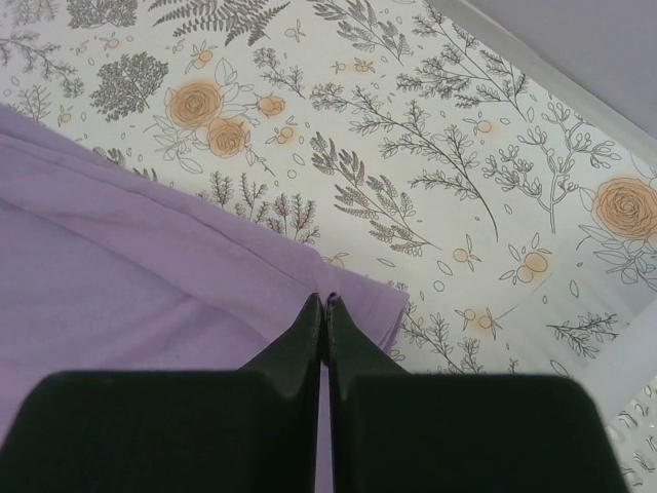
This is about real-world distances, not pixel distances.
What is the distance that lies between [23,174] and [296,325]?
26.5 centimetres

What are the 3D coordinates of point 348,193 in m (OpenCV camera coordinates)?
(0.012, -0.036, 0.255)

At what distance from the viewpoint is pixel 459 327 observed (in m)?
0.223

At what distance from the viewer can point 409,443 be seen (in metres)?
0.030

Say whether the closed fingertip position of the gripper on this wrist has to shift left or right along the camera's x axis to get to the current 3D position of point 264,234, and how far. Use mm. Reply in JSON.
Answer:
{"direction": "left", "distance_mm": 34}

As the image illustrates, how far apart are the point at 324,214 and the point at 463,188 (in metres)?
0.087

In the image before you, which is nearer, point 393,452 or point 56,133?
point 393,452

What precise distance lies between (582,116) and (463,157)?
0.275 feet

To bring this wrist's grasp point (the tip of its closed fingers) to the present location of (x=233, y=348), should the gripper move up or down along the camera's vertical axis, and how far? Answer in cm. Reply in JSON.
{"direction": "down", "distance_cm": 3.7}

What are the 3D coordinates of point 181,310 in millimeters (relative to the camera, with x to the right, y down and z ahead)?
(-89, 36, 242)

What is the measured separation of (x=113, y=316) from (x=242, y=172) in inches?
4.79

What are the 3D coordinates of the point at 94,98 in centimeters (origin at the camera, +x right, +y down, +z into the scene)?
(-17.7, -11.6, 30.2)

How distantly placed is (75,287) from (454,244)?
0.238 meters

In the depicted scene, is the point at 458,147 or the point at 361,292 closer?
the point at 361,292

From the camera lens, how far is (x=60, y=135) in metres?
0.293

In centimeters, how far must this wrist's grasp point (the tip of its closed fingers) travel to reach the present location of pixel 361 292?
7.9

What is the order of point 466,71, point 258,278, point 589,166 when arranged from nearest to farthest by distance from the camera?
point 258,278, point 589,166, point 466,71

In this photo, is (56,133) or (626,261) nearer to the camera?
(626,261)

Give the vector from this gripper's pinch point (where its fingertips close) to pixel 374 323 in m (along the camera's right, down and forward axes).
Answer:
(0.026, 0.020, 0.071)

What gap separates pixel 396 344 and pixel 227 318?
99 mm

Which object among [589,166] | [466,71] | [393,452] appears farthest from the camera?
[466,71]

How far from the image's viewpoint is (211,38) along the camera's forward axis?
30.8cm

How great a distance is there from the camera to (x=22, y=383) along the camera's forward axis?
23.9cm

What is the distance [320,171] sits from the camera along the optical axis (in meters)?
0.262

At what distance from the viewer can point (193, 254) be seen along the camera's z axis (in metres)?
0.235

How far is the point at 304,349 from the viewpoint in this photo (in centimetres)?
9.2

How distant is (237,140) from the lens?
27.6cm
